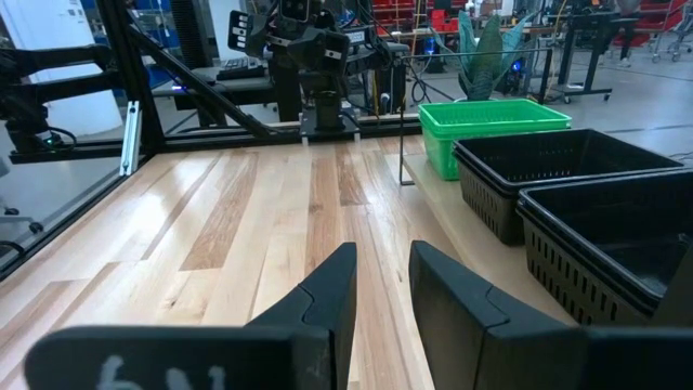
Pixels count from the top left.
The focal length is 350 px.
Comparing the spot at pixel (207, 49) with the spot at pixel (33, 174), the nearer to the camera is the spot at pixel (33, 174).
The spot at pixel (130, 73) lies at roughly 65cm from the camera.
In this image, the depth of the spot at pixel (235, 250) is roughly 39cm.
